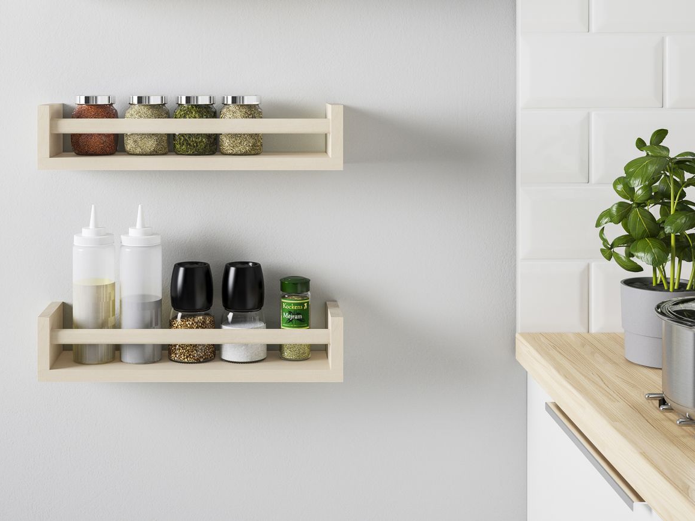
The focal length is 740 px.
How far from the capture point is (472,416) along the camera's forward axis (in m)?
1.61

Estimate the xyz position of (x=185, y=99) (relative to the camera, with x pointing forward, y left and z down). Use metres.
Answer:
(1.42, 0.31, -0.31)

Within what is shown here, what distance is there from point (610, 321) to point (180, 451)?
0.95 meters

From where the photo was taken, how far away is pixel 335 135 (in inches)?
54.4

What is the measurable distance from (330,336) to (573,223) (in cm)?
56

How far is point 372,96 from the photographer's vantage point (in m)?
1.54

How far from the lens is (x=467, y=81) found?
154cm

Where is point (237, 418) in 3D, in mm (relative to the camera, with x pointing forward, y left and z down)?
(1590, 235, 337)

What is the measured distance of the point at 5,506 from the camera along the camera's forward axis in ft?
5.19

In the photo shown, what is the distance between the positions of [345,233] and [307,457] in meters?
0.49

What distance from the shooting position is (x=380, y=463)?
63.2 inches

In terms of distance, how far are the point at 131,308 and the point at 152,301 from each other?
4 centimetres

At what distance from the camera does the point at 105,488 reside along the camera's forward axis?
1586 mm

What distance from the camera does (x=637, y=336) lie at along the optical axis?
51.3 inches

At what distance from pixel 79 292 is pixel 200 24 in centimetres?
59

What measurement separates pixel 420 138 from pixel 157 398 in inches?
30.7

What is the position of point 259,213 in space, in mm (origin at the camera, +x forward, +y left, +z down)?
(1554, 183, -97)

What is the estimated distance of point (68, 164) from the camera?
138 cm
